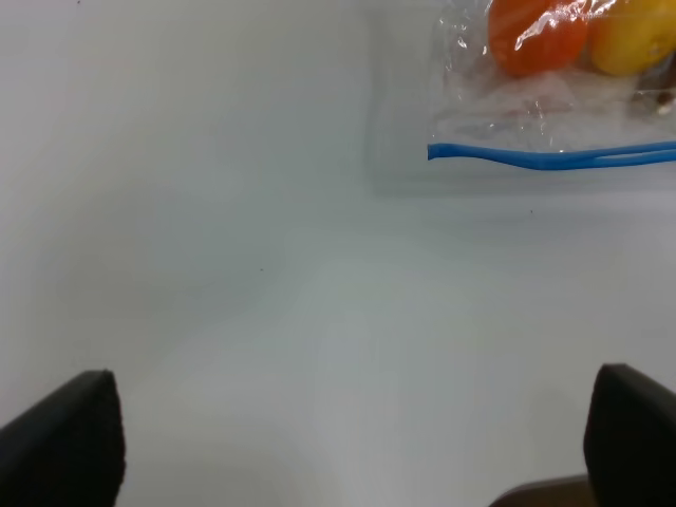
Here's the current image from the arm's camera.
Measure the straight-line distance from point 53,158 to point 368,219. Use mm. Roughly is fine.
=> Approximately 264 millimetres.
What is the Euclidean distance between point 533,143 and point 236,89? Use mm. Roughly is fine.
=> The distance is about 259 millimetres.
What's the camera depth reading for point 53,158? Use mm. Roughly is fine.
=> It's 531 millimetres away.
